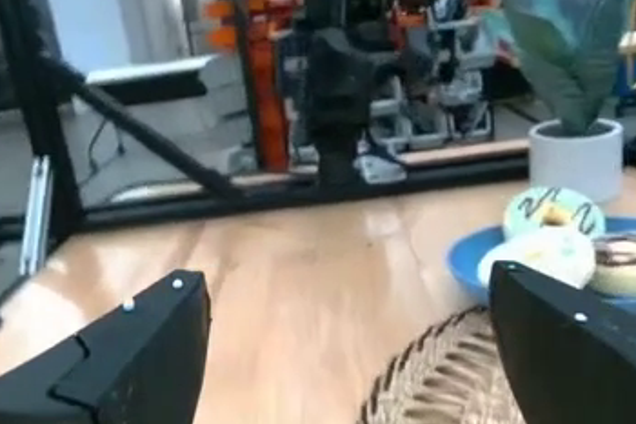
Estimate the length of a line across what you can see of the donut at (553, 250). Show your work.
Physical size ~ 7.5 cm
Opposite edges: (488, 254), (595, 258)
Size in pixels = sqrt((595 - 488)**2 + (258 - 254)**2) = 107 px
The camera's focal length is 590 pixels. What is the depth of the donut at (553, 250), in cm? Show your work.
Distance = focal length * physical size / size in pixels = 590 * 7.5 / 107 = 41.4 cm
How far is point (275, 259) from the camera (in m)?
0.61
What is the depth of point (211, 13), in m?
2.80
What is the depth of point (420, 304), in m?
0.48
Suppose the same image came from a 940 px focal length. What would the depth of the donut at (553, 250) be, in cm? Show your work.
Distance = focal length * physical size / size in pixels = 940 * 7.5 / 107 = 65.9 cm
